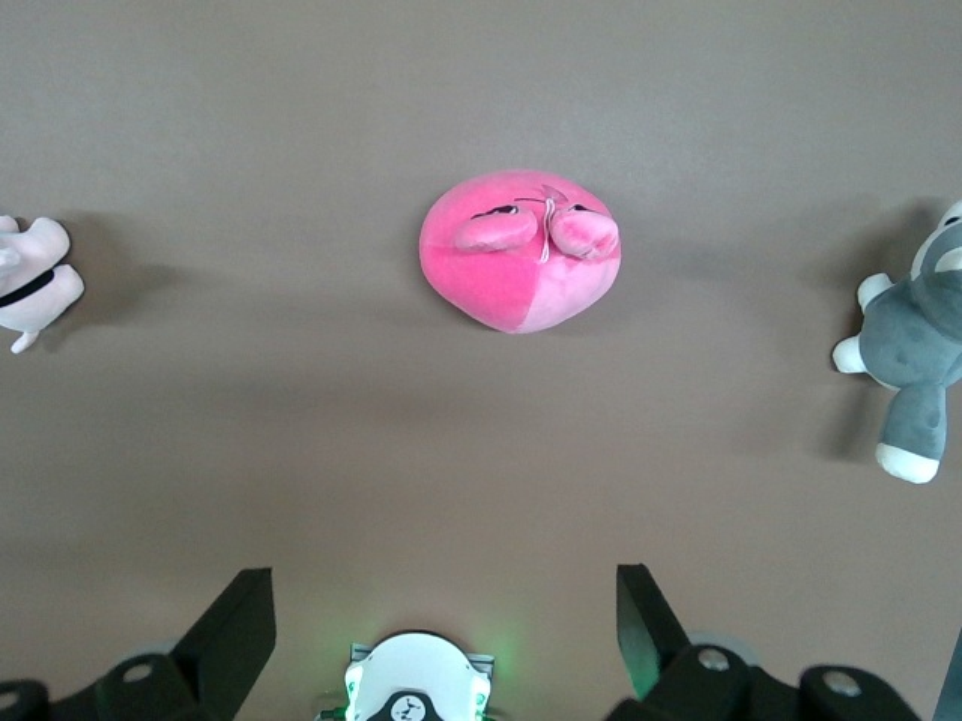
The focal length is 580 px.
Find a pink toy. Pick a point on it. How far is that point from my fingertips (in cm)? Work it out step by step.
Where the fingertips would meet: at (446, 574), depth ≈ 16.4 cm
Pink toy: at (519, 244), depth ≈ 45.4 cm
Ahead = object depth - fingertip depth = 45.4 - 16.4 = 29.0 cm
Right of the fingertips ≈ 3.8 cm
Down from the fingertips ≈ -15.2 cm
Total distance = √(ahead² + right² + down²) = √(29.0² + 3.8² + (-15.2)²) = 33.0 cm
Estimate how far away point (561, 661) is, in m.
0.749
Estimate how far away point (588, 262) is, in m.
0.495
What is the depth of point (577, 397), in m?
0.662
